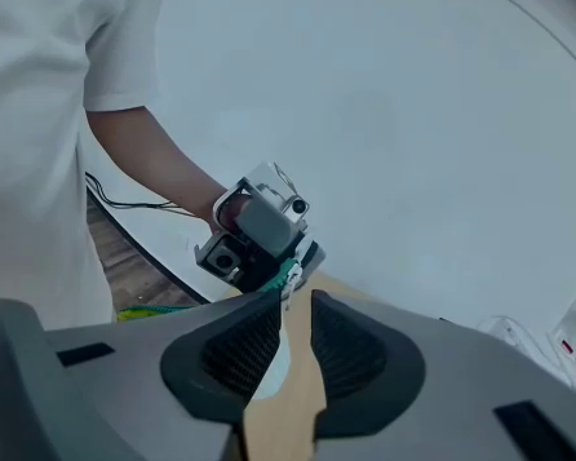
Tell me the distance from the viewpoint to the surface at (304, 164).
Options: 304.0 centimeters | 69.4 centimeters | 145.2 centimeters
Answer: 69.4 centimeters
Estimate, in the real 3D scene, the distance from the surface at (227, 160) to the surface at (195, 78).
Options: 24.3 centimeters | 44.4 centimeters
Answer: 44.4 centimeters
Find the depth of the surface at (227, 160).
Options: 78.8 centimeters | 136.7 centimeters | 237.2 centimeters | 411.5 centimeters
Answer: 78.8 centimeters
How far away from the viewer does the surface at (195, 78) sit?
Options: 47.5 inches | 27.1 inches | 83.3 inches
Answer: 27.1 inches
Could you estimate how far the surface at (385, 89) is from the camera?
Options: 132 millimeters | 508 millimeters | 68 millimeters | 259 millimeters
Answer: 508 millimeters
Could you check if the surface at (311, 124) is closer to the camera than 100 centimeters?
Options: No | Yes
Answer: Yes
